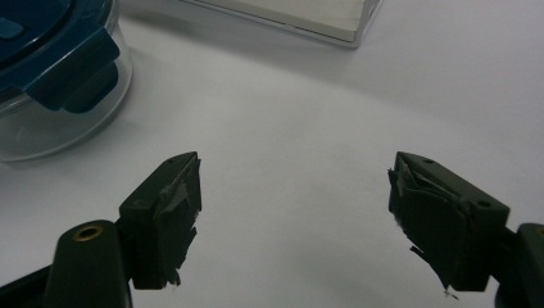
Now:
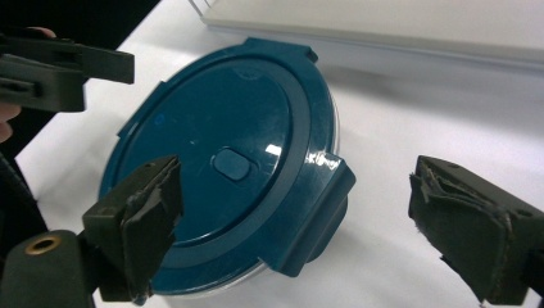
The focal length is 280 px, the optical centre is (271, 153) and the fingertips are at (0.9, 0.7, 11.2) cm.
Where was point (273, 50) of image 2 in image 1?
out of view
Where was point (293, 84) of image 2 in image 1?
out of view
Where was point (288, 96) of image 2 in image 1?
out of view
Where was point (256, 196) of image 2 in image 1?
[22, 48]
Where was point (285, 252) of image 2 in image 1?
[35, 79]
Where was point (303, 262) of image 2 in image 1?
[61, 102]
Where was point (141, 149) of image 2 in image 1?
out of view
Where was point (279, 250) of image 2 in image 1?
[29, 78]
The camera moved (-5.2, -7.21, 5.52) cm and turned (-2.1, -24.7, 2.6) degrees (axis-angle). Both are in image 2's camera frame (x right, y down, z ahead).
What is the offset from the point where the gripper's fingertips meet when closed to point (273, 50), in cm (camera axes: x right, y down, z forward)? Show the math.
Same point in image 1: out of view, so can't triangulate
Estimated depth ≈ 16.0 cm
Right of the camera = (x − centre x) × depth ÷ focal length = (273 − 271) × 16.0 ÷ 280 = 0.1 cm
Down from the camera = (y − centre y) × depth ÷ focal length = (50 − 153) × 16.0 ÷ 280 = -5.9 cm
Offset = (right, down, depth) − fingertips = (0.1, -5.9, 16.0) − (0.9, 0.7, 11.2) = (-0.8, -6.6, 4.8) cm
Is that point where the fingertips would close? no
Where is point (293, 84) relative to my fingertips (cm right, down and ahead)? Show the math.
Same point in image 1: out of view, so can't triangulate
Estimated depth ≈ 14.2 cm
Right of the camera = (x − centre x) × depth ÷ focal length = (293 − 271) × 14.2 ÷ 280 = 1.1 cm
Down from the camera = (y − centre y) × depth ÷ focal length = (84 − 153) × 14.2 ÷ 280 = -3.5 cm
Offset = (right, down, depth) − fingertips = (1.1, -3.5, 14.2) − (0.9, 0.7, 11.2) = (0.2, -4.2, 3.0) cm
Is that point where the fingertips would close? no
